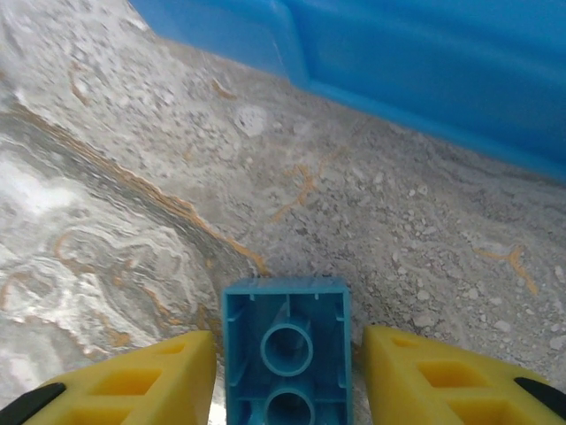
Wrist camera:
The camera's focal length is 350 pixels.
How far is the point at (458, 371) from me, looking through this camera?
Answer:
7.0 centimetres
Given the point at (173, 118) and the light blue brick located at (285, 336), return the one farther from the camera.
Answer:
the point at (173, 118)
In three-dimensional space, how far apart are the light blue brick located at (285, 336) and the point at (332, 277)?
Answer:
2.2 centimetres
